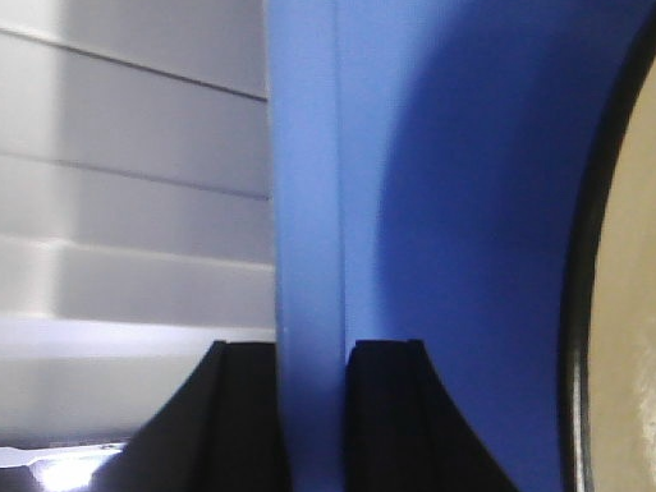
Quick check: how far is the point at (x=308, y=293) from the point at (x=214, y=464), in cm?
about 3.2cm

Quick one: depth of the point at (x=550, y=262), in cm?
about 18.6cm

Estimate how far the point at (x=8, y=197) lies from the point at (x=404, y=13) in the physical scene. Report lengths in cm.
about 12.1cm

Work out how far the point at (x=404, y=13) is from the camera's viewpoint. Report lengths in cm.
about 16.5cm

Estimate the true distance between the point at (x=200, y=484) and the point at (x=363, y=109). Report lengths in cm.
about 11.1cm

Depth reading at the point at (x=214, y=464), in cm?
about 7.7cm

